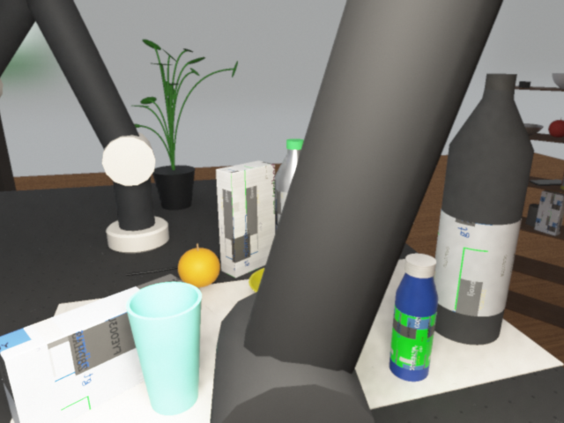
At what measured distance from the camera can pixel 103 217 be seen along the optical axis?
0.959m

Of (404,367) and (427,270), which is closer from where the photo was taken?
(427,270)

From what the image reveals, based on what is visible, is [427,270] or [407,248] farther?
[407,248]

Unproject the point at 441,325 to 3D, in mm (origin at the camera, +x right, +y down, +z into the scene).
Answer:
(198, 142, 533)

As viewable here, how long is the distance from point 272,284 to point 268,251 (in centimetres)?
45.3

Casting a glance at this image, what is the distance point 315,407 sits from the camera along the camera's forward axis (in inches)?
10.08

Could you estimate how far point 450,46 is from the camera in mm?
213

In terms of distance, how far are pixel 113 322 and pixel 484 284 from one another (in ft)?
1.314

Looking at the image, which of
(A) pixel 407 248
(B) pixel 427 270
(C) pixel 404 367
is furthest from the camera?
(A) pixel 407 248

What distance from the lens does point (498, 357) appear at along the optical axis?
0.495 meters

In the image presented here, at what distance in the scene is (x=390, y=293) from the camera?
2.079ft

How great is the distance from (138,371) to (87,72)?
47.3cm

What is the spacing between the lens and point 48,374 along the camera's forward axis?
38.8 cm

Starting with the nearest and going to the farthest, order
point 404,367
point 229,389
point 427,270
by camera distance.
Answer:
point 229,389 < point 427,270 < point 404,367

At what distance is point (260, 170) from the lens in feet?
2.199

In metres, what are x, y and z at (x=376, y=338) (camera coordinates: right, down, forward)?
(0.117, 0.157, 0.531)

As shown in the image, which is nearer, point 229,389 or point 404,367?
point 229,389

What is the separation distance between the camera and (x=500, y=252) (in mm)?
478

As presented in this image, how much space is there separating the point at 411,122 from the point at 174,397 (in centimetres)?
33.5

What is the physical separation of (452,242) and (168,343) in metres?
0.327

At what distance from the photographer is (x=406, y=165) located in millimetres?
232

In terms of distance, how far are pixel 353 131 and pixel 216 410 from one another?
0.188m

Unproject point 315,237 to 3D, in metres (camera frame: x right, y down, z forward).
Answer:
(0.020, 0.015, 0.248)
